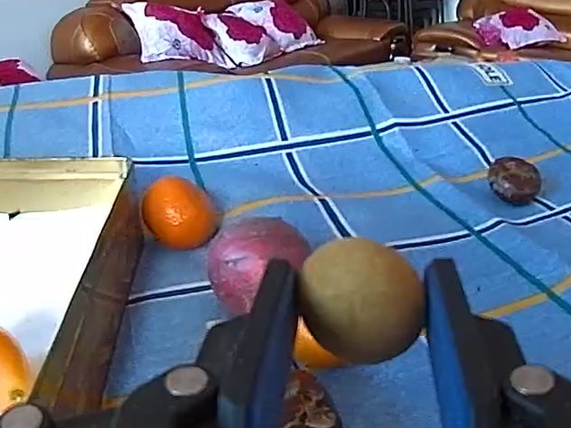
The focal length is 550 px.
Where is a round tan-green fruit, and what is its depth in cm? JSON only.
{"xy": [363, 300], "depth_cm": 10.8}
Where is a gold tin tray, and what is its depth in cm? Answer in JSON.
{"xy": [71, 394], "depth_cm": 16.3}
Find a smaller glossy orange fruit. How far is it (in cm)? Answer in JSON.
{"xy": [182, 218], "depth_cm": 31.3}
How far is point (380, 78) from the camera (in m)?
0.529
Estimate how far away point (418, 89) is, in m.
0.527
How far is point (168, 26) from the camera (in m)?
2.420
